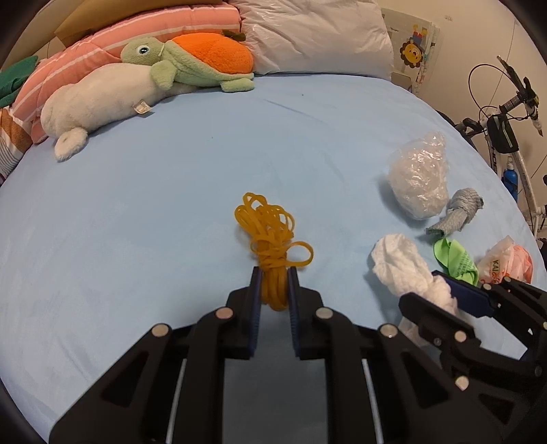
Looking at this photo, what's the depth of the bed at (171, 205) (millimeters)? Reply in plain English.
Answer: It's about 158 mm away.
what depth is the orange plush shell at (215, 52) at
(Unit: millimeters) Reply in plain English.
Answer: About 242 mm from the camera.
what depth is point (178, 255) at
(Unit: millimeters) Reply in plain English.
Answer: Approximately 135 mm.
Which object, point (344, 56) or point (409, 263), has more distance to the camera? Reply in plain English.
Answer: Point (344, 56) sits farther back.
distance from camera to point (296, 105) (millimeters)? Reply in plain English.
Answer: The camera is 274 mm from point (296, 105).
Could you figure out which of point (192, 221) and point (372, 204) is farther away? Reply in plain English.
Answer: Point (372, 204), it's more distant.
Find the distance between point (344, 56) and point (178, 255). (Unit: millimeters) Reply in plain English.
Answer: Roughly 515 mm in a straight line.
